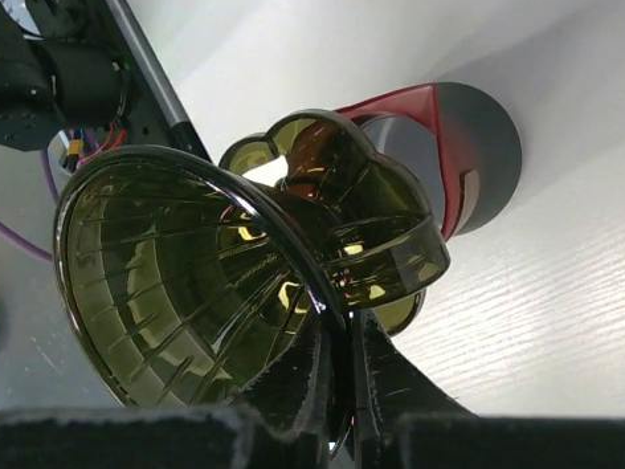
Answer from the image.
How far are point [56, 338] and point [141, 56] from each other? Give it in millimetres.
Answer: 322 millimeters
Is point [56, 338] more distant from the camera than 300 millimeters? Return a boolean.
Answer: true
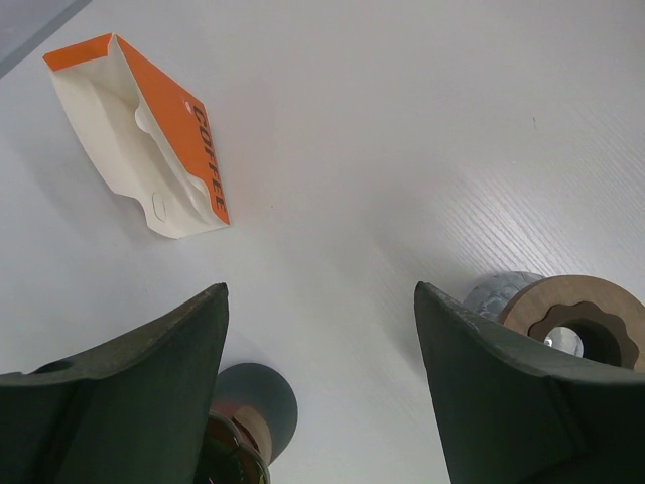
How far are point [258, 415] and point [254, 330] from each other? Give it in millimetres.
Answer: 94 millimeters
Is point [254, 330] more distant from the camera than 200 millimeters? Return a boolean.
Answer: true
